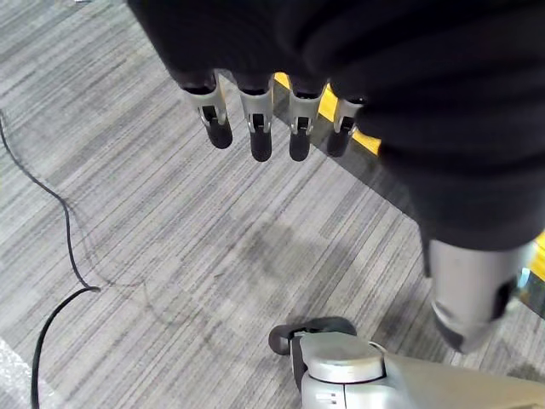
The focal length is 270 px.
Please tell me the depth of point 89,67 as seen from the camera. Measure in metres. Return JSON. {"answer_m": 0.701}
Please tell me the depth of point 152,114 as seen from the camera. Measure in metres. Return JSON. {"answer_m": 0.683}
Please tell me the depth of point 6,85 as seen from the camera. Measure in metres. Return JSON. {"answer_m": 0.665}
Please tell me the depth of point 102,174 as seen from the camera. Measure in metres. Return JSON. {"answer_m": 0.631}
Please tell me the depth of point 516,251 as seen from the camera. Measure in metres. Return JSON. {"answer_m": 0.073}
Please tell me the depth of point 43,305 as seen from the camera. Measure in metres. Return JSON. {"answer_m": 0.547}
